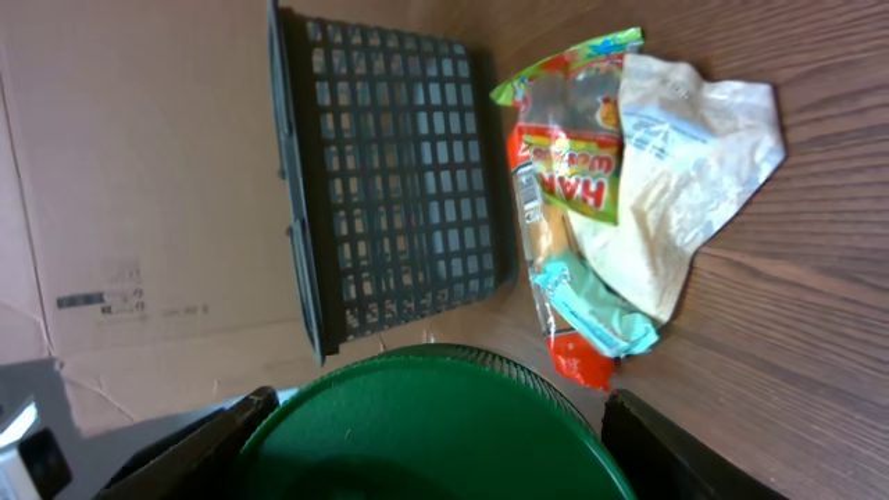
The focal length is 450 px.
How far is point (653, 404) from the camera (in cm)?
41.7
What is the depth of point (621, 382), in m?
0.45
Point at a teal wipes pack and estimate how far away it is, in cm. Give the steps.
Pixel: (609, 321)
Edge pixels: (544, 266), (644, 352)
Size in pixels = sqrt((644 - 544)^2 + (352 - 266)^2) = 132 px
Physical size: about 11.5 cm
Distance from the camera = focal length * physical size / size in pixels = 450 * 11.5 / 132 = 39.2 cm
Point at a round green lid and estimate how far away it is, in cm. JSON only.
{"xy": [434, 422], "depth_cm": 7.1}
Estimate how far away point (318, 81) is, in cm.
49.1
